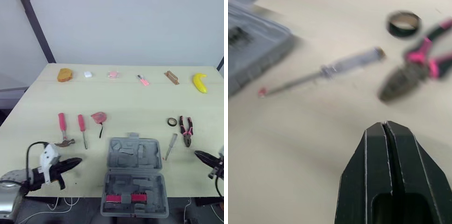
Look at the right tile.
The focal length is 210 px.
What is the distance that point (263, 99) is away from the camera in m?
0.220

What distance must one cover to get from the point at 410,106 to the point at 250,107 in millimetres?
152

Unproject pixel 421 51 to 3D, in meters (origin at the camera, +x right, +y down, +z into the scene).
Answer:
(0.085, -0.063, 0.216)

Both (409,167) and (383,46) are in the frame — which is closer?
(409,167)

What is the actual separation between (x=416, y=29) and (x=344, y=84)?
117mm

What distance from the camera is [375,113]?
19.6 cm

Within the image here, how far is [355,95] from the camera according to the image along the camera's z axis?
211mm

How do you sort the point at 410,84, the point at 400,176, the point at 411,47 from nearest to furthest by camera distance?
the point at 400,176, the point at 410,84, the point at 411,47

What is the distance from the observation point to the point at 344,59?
0.246m

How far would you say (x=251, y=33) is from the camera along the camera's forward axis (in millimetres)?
280

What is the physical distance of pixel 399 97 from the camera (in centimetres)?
20.3

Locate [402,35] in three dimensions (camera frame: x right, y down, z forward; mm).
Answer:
(76, -92, 255)

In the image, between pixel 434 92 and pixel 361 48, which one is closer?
pixel 434 92

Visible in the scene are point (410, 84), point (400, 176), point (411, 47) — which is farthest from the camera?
point (411, 47)

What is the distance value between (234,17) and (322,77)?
0.509 ft

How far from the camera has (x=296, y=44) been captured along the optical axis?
27.0cm

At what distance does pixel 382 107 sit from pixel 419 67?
0.056 meters

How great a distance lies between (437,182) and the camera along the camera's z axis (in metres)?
0.058

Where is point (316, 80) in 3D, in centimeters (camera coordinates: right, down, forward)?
(-2.4, -3.3, 22.9)

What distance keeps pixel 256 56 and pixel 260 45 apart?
0.153 feet

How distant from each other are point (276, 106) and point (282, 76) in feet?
0.129

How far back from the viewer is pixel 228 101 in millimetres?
222

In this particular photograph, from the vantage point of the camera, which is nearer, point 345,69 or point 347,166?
point 347,166
